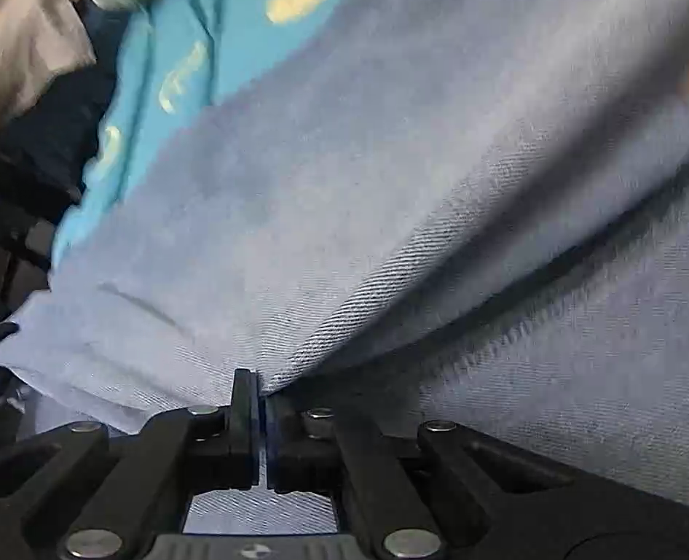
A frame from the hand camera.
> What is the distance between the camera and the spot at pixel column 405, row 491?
7.1 cm
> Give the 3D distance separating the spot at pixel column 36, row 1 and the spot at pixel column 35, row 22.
4.1 cm
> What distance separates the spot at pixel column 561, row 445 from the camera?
11.0 cm
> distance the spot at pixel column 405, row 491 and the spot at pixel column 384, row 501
0.4 cm
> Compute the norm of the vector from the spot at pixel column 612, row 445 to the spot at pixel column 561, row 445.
1.2 cm
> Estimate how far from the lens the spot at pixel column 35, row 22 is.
70.0 cm
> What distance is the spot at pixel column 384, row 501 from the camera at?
6.8 cm
